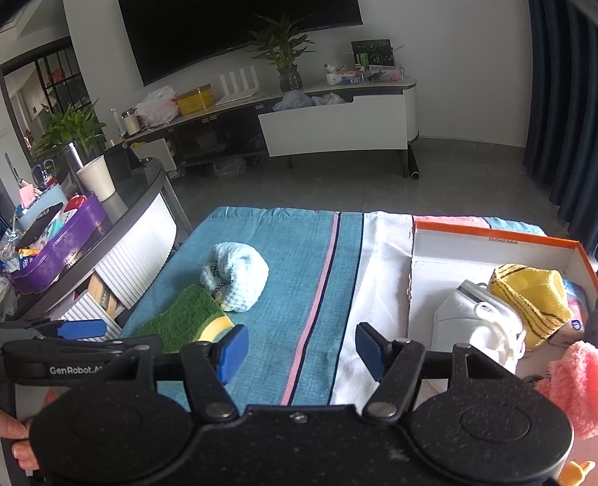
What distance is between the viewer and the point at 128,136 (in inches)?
57.31

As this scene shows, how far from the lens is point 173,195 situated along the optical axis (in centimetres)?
73.0

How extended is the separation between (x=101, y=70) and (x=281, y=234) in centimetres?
232.4

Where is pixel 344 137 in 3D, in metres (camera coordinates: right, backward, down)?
(0.179, -1.041, -0.505)

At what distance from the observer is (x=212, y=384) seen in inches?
2.60

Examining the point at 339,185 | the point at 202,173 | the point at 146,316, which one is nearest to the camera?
the point at 146,316

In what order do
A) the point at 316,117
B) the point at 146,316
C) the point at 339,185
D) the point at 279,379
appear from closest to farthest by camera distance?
1. the point at 279,379
2. the point at 146,316
3. the point at 316,117
4. the point at 339,185

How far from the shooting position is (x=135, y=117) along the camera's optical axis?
1.356 m

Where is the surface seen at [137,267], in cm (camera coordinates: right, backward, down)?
(-38.8, -58.9, 1.4)

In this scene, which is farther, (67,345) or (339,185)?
(339,185)

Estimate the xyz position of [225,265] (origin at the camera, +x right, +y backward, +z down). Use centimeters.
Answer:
(-7.8, -28.6, 0.4)

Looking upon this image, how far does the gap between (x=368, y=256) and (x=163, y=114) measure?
155.6cm

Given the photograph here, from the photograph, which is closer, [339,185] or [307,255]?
[307,255]

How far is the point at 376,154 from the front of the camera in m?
1.403

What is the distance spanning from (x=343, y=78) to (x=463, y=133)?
0.781 meters

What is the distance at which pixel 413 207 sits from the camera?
1036 mm

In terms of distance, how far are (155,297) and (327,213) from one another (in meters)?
0.279

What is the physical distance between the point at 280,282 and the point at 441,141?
146.9 centimetres

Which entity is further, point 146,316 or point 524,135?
point 524,135

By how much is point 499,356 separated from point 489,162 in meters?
1.471

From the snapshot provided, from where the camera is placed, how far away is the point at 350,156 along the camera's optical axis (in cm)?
144.2

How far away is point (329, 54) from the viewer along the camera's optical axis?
1131 mm

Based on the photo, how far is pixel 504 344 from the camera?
0.165 m
